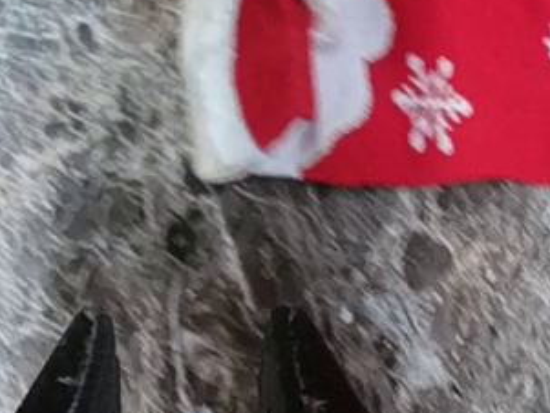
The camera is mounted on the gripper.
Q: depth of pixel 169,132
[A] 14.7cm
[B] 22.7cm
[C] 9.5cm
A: [A]
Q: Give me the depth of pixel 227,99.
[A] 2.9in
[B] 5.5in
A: [B]
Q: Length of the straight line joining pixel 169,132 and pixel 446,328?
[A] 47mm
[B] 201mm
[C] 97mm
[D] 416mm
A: [C]
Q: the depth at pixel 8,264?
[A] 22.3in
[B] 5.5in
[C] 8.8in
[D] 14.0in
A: [B]
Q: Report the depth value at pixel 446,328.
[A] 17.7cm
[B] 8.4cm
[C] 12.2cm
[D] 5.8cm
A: [A]
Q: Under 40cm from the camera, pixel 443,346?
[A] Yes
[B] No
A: [A]
